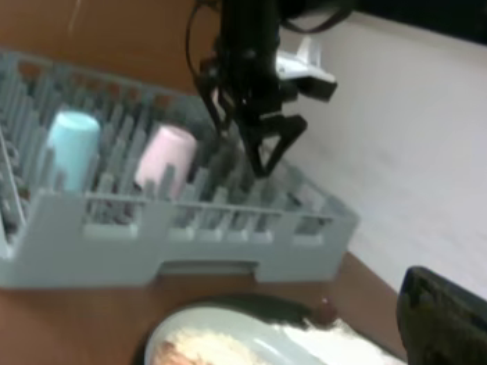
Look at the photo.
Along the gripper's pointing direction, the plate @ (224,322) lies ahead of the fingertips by 252 millimeters.
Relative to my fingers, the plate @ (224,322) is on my right.
